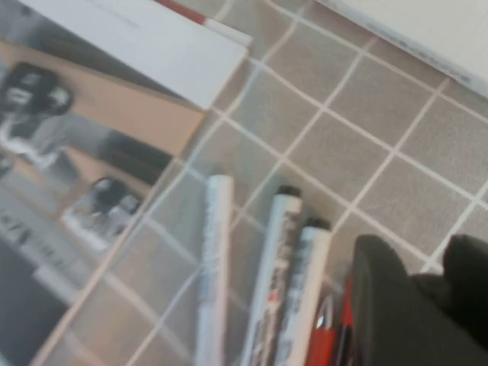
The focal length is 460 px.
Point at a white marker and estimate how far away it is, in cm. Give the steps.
Pixel: (270, 289)
Edges: (258, 274), (286, 280)
Size in pixels = √((286 - 258)² + (280 - 274)²) = 29 px
Actual size ≈ 1.5 cm
Depth = focal length × actual size / size in pixels = 460 × 1.5 / 29 = 23.8 cm
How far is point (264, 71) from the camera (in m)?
0.285
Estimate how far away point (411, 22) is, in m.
0.244
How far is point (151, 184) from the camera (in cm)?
28.0
